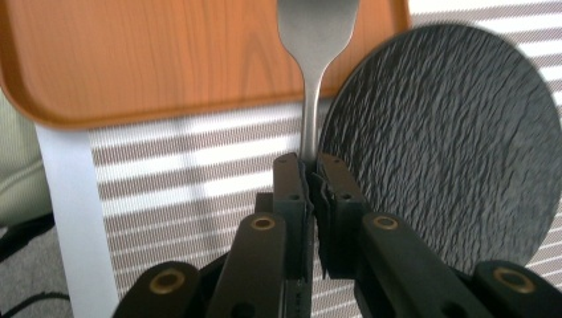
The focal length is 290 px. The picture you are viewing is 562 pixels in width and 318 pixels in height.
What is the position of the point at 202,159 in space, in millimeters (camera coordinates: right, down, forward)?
(-54, 1, 199)

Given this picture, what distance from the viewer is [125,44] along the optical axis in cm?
18.5

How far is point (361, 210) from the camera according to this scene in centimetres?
7.7

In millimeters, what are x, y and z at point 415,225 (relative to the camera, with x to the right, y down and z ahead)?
(104, 52, 220)

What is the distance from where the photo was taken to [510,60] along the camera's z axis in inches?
8.48

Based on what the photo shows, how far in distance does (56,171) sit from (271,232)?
180 millimetres

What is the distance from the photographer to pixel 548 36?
25.3 cm

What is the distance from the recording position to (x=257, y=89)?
0.203 m

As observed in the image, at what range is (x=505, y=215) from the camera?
0.772 ft

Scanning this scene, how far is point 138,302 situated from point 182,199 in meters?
0.153

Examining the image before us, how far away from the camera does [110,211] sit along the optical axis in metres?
0.188

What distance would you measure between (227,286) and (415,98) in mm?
204

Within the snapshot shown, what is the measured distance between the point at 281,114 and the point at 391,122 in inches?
3.14

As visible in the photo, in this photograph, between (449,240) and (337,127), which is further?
(449,240)

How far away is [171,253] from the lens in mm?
197

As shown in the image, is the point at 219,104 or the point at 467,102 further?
the point at 467,102

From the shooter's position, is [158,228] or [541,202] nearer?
[158,228]
